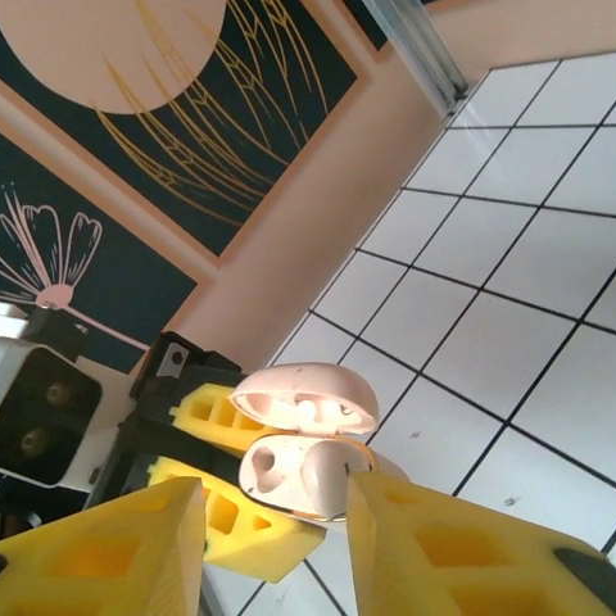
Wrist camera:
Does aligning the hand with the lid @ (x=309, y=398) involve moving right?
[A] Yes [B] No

[A] Yes

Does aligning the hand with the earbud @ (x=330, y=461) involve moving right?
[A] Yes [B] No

[A] Yes

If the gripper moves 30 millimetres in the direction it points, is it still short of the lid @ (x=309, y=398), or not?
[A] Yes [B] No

[A] Yes

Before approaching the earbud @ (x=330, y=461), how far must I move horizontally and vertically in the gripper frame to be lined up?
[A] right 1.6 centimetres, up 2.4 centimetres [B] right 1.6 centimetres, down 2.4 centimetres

[B] right 1.6 centimetres, down 2.4 centimetres

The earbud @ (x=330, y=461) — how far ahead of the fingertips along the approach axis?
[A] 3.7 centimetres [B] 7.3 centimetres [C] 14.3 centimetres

[A] 3.7 centimetres

